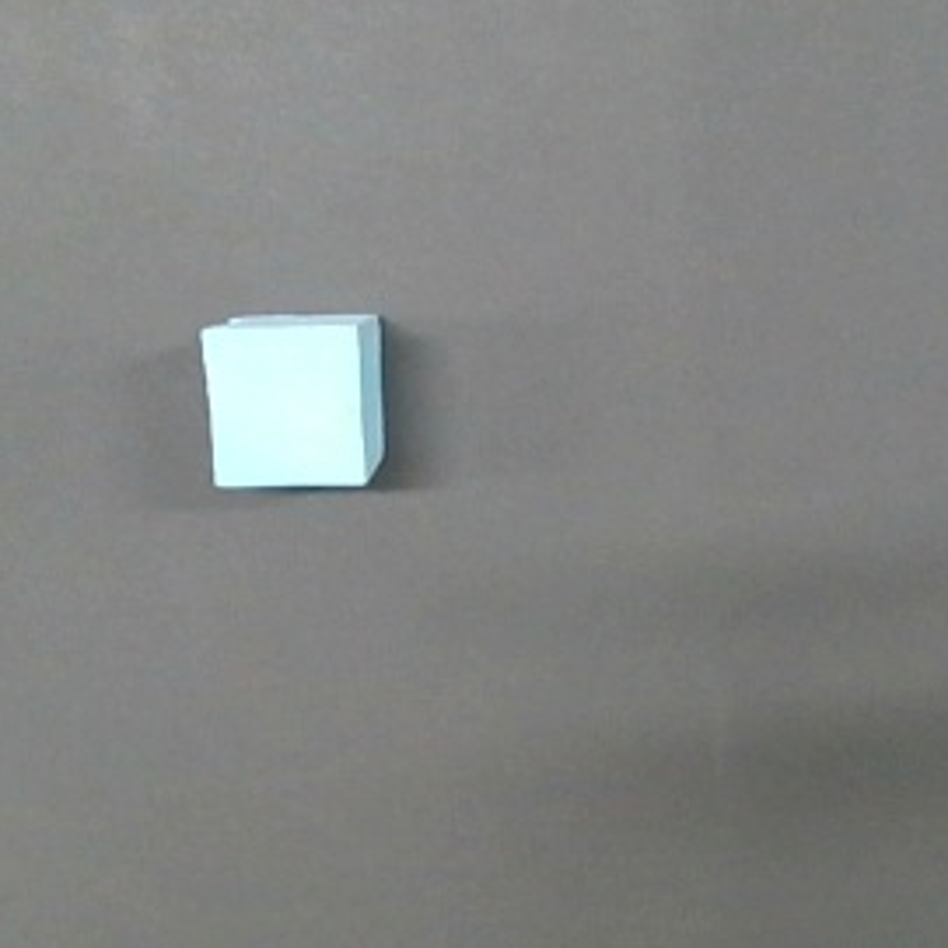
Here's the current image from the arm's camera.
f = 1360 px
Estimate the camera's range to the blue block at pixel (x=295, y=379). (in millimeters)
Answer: The distance between the lens and the blue block at pixel (x=295, y=379) is 500 mm.
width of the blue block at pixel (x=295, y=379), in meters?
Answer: The span of the blue block at pixel (x=295, y=379) from edge to edge is 0.062 m.
